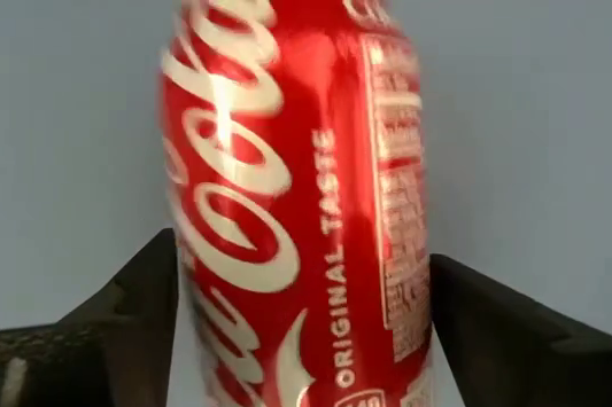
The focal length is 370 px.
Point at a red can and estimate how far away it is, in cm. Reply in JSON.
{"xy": [293, 102], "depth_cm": 6.4}
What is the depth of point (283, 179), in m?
0.065
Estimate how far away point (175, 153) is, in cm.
7.1
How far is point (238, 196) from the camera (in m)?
0.066
